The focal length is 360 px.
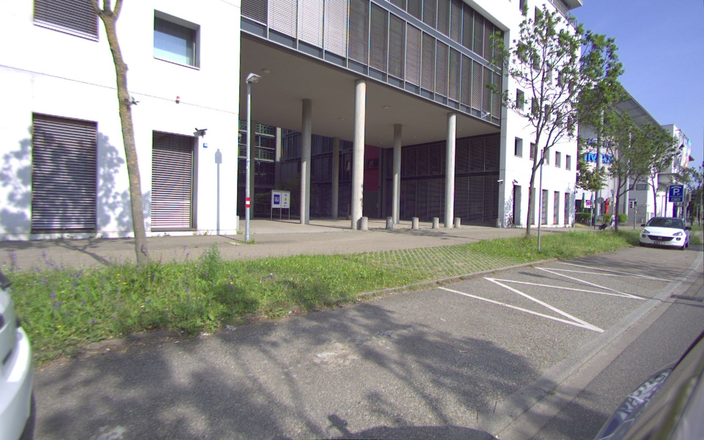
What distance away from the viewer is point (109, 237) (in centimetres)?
1021

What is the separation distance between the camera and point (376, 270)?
6965 mm

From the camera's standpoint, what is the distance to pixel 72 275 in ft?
15.8

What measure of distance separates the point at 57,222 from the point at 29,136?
2.17 meters

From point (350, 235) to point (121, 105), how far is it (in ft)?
33.5

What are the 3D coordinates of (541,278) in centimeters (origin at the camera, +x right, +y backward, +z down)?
(437, -820, 137)

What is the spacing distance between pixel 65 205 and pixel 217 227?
13.5 feet

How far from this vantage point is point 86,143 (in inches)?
395

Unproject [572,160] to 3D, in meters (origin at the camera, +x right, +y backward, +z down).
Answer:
(21.58, -34.90, -5.15)

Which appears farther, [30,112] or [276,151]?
[276,151]

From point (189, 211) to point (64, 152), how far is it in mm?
3670

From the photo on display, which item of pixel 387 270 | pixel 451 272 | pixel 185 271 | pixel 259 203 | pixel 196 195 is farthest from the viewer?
pixel 259 203

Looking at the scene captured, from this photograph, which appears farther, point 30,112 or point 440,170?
point 440,170

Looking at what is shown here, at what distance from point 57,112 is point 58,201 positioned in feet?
7.25

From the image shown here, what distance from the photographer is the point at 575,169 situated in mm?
35287

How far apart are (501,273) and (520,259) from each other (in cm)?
229

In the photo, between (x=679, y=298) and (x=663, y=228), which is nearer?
(x=679, y=298)

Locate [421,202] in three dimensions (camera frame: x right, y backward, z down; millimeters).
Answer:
(6869, -33654, -1221)

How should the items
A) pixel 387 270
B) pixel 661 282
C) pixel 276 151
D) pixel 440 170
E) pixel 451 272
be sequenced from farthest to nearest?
pixel 276 151, pixel 440 170, pixel 661 282, pixel 451 272, pixel 387 270

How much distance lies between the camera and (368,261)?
8295mm

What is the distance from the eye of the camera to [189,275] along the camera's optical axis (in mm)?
5579

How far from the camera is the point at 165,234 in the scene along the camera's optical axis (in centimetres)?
1116

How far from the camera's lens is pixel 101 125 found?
10.0 metres
